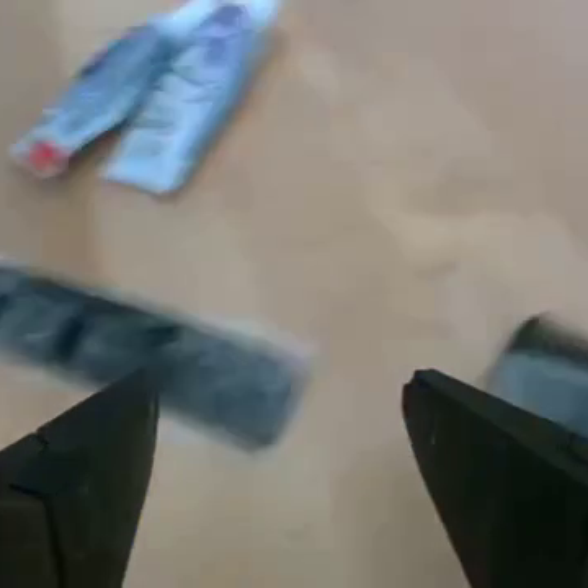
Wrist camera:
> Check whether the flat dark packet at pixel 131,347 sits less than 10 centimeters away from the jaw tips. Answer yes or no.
yes
